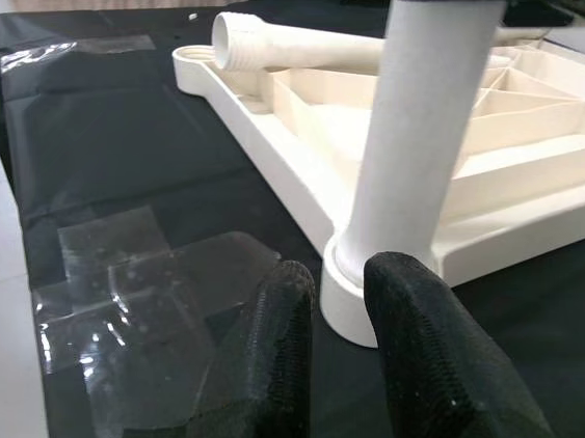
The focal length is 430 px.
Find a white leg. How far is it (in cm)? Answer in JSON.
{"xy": [439, 42], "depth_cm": 12.4}
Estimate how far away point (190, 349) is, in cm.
18.8
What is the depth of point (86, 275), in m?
0.21
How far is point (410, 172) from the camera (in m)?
0.15
